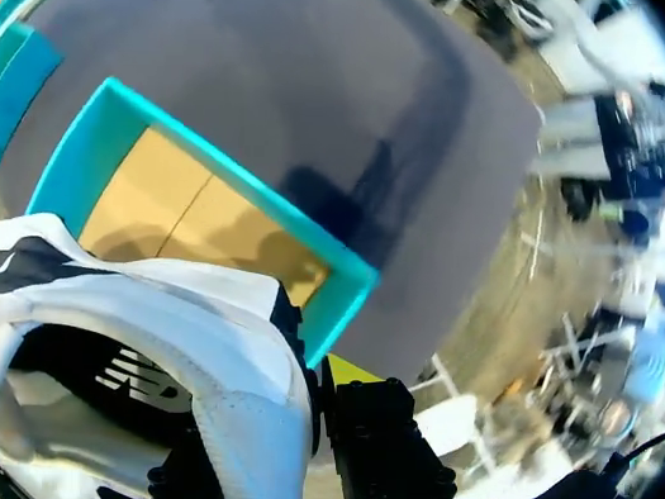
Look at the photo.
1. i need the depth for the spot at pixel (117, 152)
Measured from the camera, the spot at pixel (117, 152) is 27.3cm away.
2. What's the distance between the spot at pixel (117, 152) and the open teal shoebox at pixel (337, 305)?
Between the spot at pixel (117, 152) and the open teal shoebox at pixel (337, 305), the distance is 36.8cm.
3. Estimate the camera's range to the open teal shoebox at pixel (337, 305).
In this image, the depth of the open teal shoebox at pixel (337, 305) is roughly 26.3cm.
